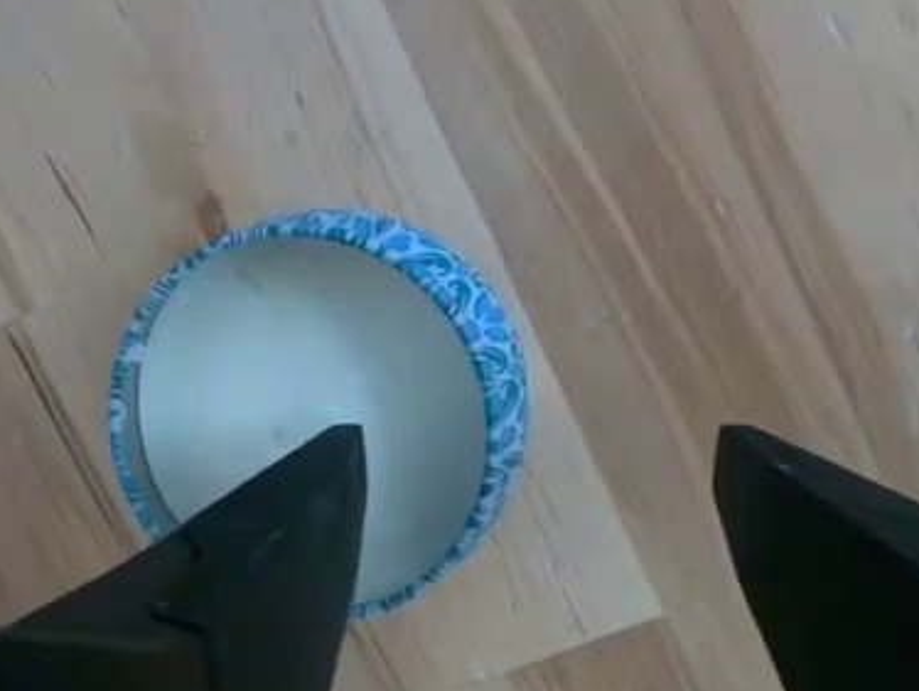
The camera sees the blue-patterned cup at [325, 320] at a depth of 11.4 cm.
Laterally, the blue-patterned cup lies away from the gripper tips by 3.3 cm to the left.
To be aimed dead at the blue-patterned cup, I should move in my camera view up.
